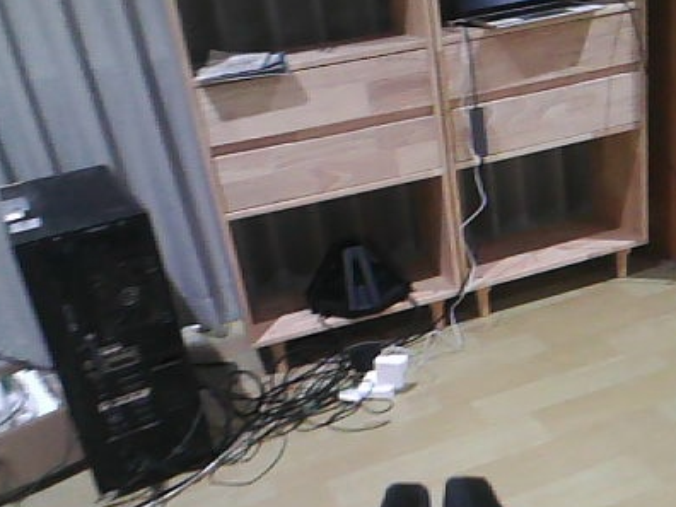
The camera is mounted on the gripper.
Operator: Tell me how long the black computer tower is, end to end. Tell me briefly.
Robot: 0.73 m end to end.
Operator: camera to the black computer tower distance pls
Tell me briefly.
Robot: 1.59 m from the camera.
